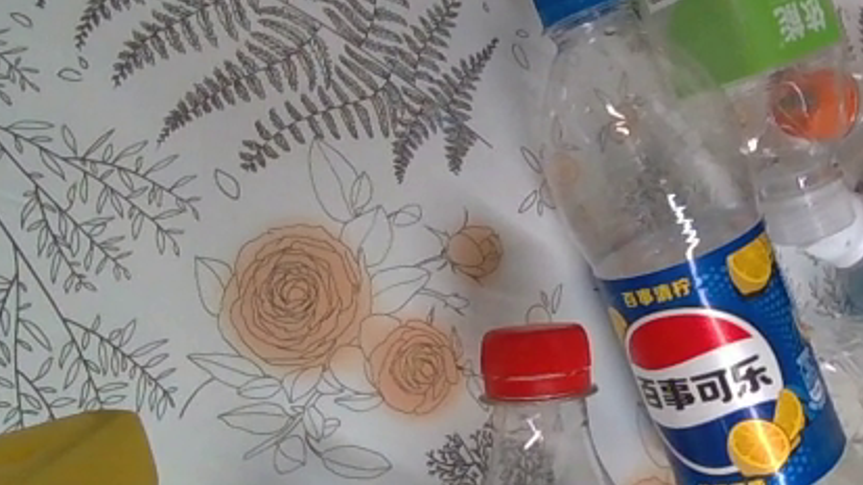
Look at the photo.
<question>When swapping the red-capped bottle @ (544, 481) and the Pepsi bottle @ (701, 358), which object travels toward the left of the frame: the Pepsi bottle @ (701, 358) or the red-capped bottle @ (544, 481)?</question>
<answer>the Pepsi bottle</answer>
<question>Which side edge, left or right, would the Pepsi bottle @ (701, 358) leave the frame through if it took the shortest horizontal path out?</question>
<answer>right</answer>
